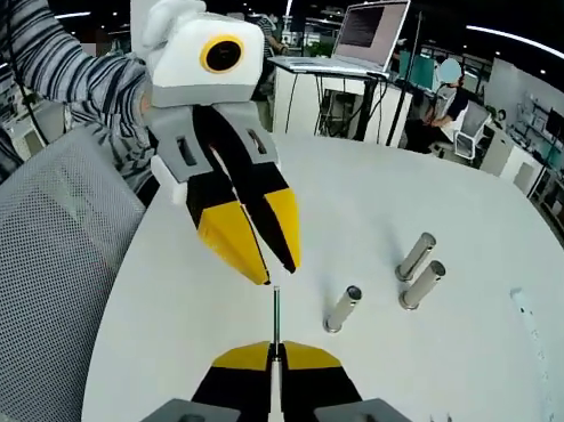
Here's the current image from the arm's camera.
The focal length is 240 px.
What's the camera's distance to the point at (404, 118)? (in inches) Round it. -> About 74 inches.
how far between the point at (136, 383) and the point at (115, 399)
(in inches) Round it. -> My estimate is 1 inch.
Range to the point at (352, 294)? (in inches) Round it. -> It's roughly 6 inches from the lens.
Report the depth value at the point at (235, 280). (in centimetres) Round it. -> Around 23 centimetres.
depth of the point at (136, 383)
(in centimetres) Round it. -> Looks like 14 centimetres.
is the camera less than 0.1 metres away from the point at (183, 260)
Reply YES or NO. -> NO
